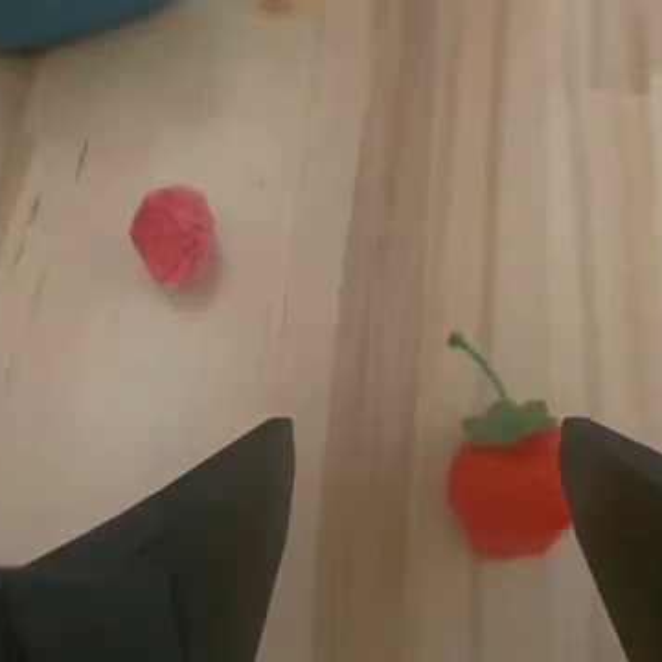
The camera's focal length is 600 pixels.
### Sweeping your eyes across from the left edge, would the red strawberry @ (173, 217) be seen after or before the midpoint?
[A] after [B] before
[B] before

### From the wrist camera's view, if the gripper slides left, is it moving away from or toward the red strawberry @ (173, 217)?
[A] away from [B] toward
[B] toward

